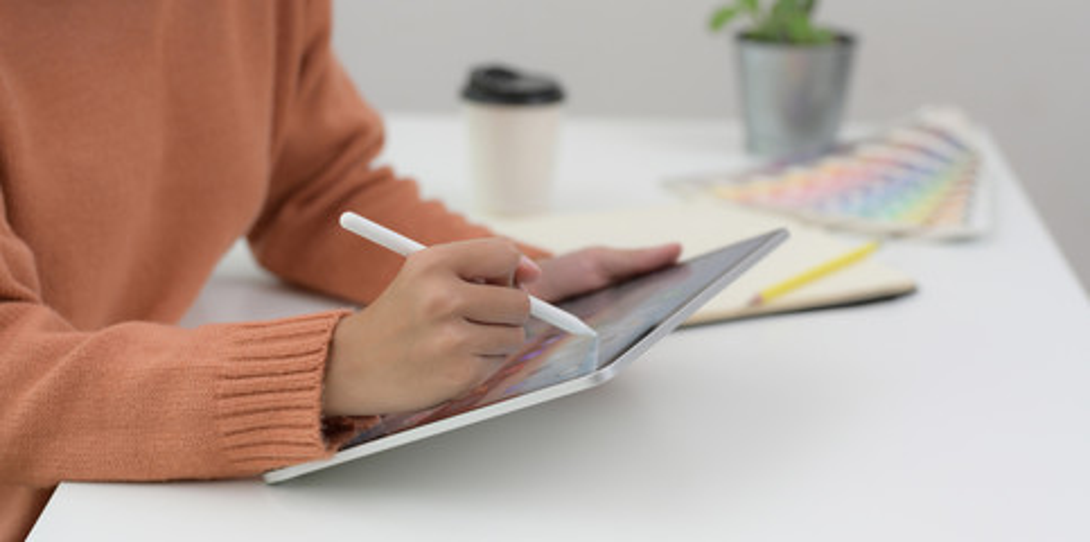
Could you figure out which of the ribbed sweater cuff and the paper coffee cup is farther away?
the paper coffee cup
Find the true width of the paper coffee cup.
7 cm
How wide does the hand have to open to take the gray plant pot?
10 cm
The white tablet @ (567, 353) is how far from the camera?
108 cm
